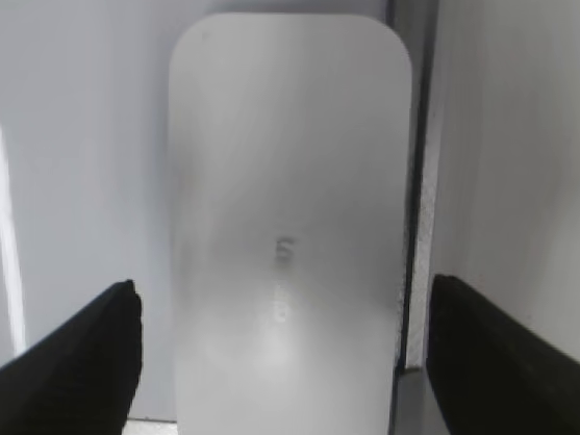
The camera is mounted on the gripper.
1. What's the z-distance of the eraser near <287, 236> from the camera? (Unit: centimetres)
14.0
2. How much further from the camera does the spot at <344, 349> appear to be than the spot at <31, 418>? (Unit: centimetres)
7.9
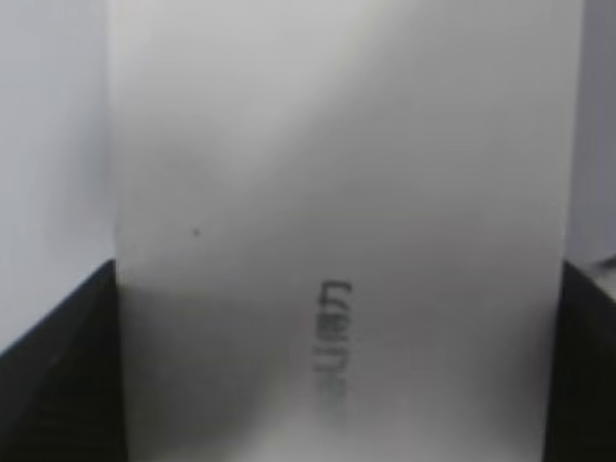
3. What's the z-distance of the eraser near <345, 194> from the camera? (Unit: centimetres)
9.7
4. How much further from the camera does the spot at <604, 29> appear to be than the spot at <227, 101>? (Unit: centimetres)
3.4
